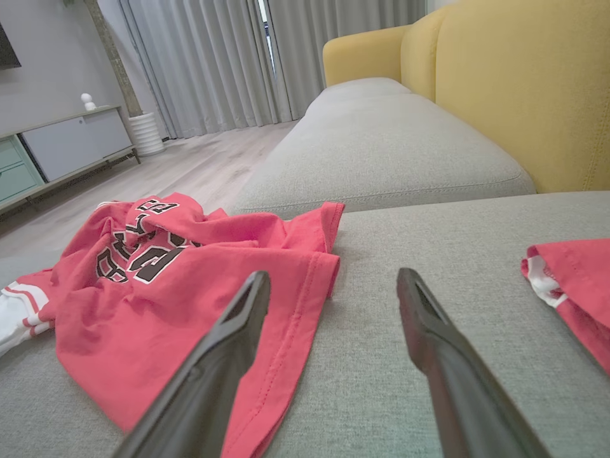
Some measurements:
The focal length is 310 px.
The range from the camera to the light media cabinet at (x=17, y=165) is 189.5 cm.
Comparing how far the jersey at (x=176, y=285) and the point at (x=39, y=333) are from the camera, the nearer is the jersey at (x=176, y=285).
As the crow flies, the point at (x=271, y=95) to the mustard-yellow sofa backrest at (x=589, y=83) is 335.3 cm.
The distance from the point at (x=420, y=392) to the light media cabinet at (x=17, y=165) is 248.0 cm.
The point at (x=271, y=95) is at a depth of 344.9 cm.
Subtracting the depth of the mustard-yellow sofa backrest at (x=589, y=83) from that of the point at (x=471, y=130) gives 32.3 cm.
